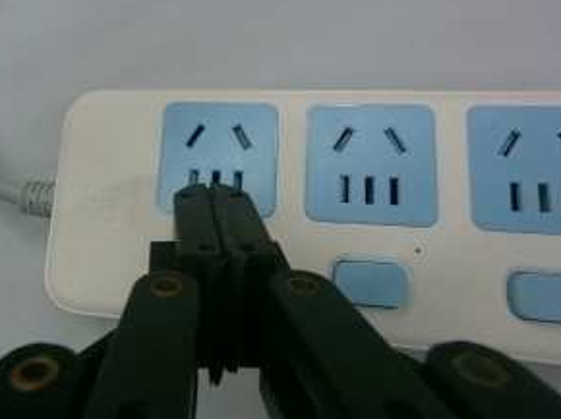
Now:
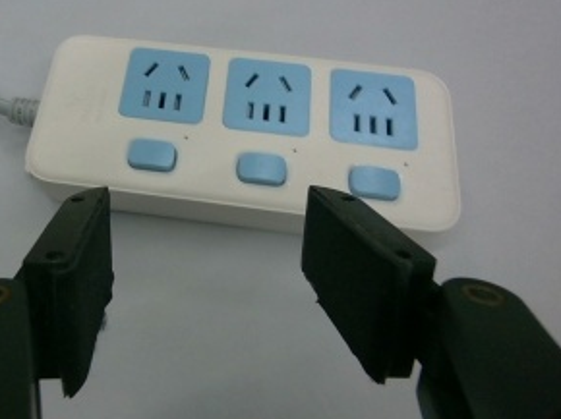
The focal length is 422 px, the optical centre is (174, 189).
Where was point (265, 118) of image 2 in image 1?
[369, 200]
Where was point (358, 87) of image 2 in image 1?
[515, 135]
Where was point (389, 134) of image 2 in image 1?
out of view
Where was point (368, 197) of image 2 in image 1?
[541, 323]
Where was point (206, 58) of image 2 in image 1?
[272, 110]
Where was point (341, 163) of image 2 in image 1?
[495, 267]
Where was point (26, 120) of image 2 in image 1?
[40, 212]
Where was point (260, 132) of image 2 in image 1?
[362, 224]
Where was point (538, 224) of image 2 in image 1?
out of view
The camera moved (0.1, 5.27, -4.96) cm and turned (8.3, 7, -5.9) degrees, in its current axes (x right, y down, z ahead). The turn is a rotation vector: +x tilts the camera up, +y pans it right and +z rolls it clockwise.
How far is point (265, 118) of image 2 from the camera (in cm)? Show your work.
Same point in image 1: (369, 200)
Lens distortion: small
Corrected for the turn = (369, 200) rotated by (-8.3, -7, 5.9) degrees = (307, 277)
Shift in y = 277 - 118 = 159 px
Pixels from centre = 277 - 189 = 88 px
Depth = (focal length * move down - pixels from centre * move ahead) / shift = (422 * 5.27 - 88 * (-4.96)) / 159 = (2223.94 - (-436.48)) / 159 = 2660.42 / 159 = 16.7 cm
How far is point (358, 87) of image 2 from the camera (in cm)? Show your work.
Same point in image 1: (515, 135)
Lens distortion: small
Corrected for the turn = (515, 135) rotated by (-8.3, -7, 5.9) degrees = (437, 228)
Shift in y = 228 - 87 = 141 px
Pixels from centre = 228 - 189 = 39 px
Depth = (focal length * move down - pixels from centre * move ahead) / shift = (422 * 5.27 - 39 * (-4.96)) / 141 = (2223.94 - (-193.44)) / 141 = 2417.38 / 141 = 17.1 cm
